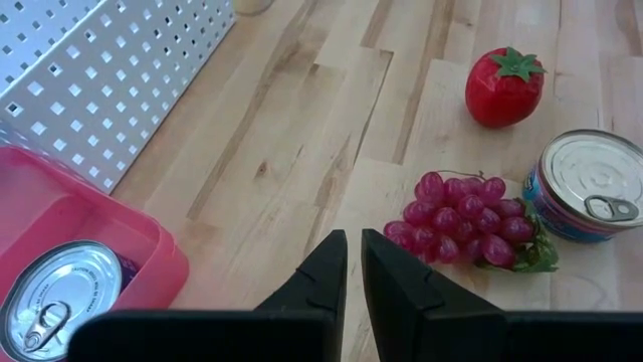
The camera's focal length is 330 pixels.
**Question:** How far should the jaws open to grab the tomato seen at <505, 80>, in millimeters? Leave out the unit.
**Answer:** 63

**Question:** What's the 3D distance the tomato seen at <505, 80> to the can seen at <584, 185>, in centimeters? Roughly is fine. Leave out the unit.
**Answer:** 10

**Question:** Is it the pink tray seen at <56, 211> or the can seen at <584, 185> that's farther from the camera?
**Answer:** pink tray

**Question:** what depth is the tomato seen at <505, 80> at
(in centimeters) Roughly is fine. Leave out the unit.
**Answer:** 28

